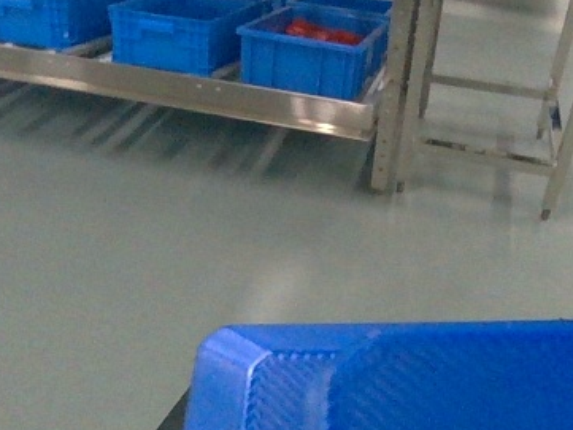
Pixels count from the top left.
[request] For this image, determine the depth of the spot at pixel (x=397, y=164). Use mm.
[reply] Estimated at 1996 millimeters.
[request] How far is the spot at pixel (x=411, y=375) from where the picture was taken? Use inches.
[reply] Its depth is about 3 inches.
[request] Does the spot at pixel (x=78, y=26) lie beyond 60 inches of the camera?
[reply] yes
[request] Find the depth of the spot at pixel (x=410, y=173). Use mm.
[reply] Roughly 2132 millimeters from the viewpoint.
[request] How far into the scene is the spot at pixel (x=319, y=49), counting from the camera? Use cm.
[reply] About 170 centimeters.
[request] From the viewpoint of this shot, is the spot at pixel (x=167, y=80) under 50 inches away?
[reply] no
